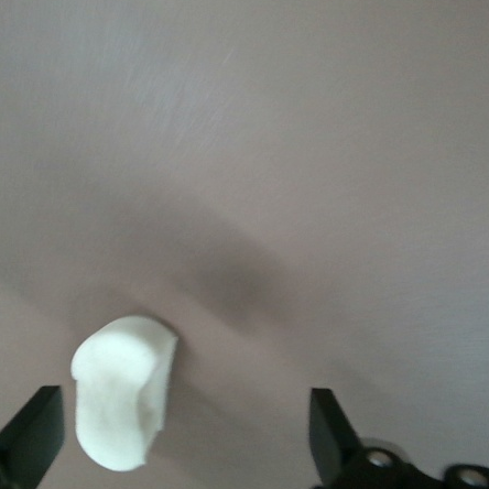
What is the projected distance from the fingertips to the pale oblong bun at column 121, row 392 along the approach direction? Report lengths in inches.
~0.8 inches

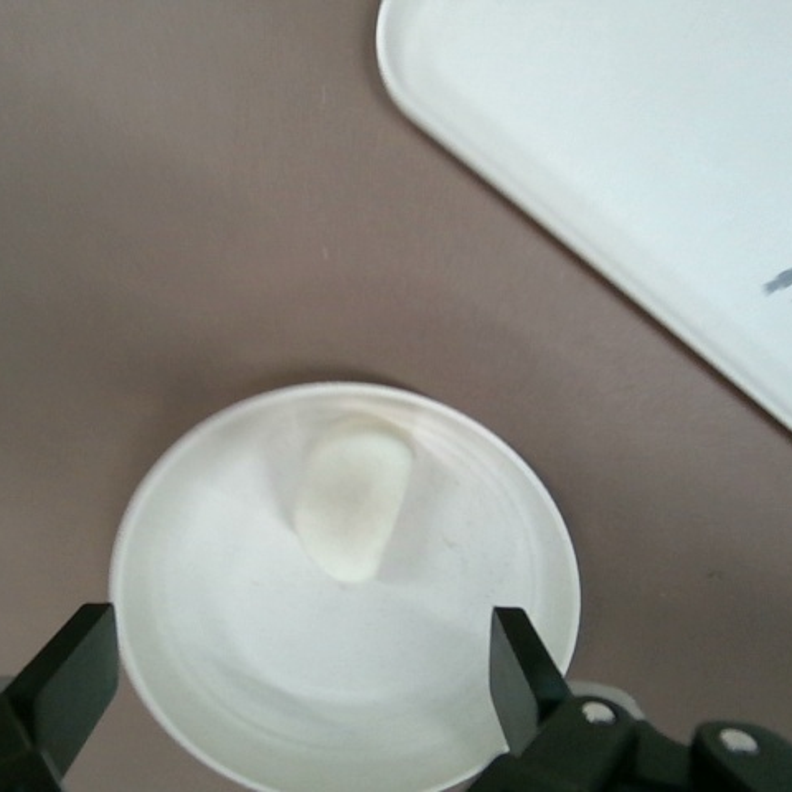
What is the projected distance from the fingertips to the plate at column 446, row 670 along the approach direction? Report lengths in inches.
~4.7 inches

